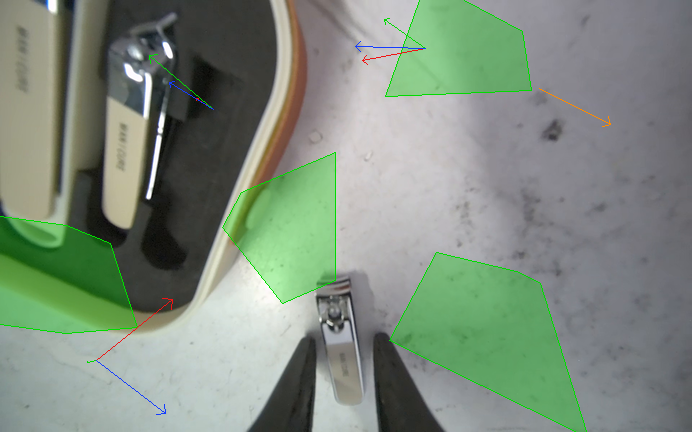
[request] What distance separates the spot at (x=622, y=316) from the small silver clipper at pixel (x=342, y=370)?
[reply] 10.9 cm
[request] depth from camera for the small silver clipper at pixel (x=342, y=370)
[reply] 9.3 cm
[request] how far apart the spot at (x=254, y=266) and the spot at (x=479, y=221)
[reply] 8.1 cm
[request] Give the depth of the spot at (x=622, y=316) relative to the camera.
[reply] 9.3 cm
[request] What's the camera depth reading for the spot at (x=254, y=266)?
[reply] 8.8 cm
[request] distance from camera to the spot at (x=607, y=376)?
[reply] 10.1 cm
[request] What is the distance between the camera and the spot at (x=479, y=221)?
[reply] 8.4 cm
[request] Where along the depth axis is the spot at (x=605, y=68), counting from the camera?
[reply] 7.1 cm
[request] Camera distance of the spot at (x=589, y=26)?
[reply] 6.8 cm
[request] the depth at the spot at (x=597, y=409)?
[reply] 10.6 cm
